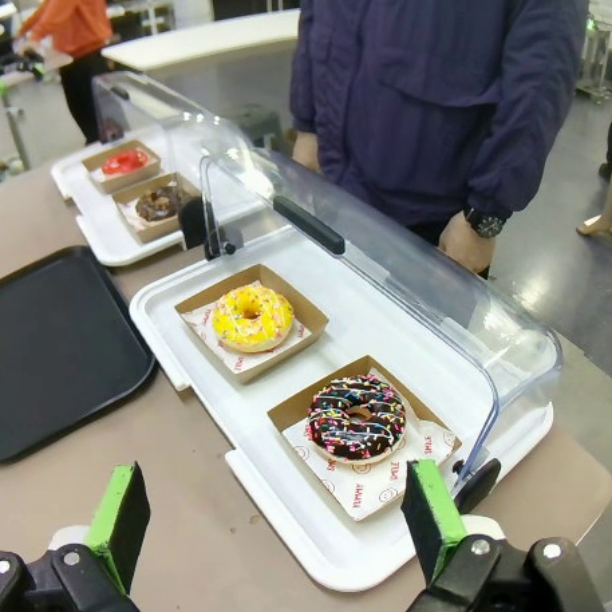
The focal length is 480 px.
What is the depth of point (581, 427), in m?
1.330
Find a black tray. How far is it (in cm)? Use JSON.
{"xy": [47, 347], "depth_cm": 57.2}
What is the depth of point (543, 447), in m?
0.455
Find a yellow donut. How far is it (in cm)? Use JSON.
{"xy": [253, 316], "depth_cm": 56.8}
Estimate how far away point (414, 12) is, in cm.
55.6
